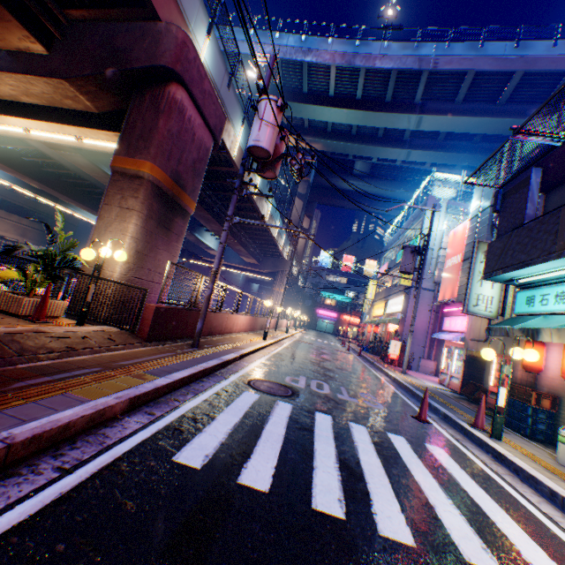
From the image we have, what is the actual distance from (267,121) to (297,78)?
2547 cm

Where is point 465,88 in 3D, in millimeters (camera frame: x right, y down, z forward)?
(16018, -16945, 24703)

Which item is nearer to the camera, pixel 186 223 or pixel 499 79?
pixel 186 223

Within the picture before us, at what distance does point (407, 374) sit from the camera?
15.6m

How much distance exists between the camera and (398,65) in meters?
24.5

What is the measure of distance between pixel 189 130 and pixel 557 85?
100ft

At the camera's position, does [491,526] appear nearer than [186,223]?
Yes

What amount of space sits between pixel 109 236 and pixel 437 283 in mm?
19653

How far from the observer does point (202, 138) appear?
35.4 ft

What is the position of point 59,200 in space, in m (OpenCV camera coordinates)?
(-25.87, -9.48, 32.78)

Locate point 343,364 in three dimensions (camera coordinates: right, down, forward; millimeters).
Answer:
(3307, 4401, 15227)

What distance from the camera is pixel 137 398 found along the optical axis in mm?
4020

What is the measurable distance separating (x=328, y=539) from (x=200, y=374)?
4.37 m

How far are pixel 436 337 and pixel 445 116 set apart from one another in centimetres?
2138

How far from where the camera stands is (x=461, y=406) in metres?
9.57

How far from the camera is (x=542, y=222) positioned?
692 cm

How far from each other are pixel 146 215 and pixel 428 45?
29.2 meters

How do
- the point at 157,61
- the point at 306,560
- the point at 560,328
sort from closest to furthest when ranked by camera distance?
the point at 306,560
the point at 560,328
the point at 157,61

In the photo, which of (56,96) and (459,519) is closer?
(459,519)

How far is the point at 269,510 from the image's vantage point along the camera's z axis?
8.63 feet

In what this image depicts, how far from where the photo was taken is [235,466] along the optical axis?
321cm

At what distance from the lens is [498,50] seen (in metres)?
22.8

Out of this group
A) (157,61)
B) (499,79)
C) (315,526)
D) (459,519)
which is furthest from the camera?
(499,79)
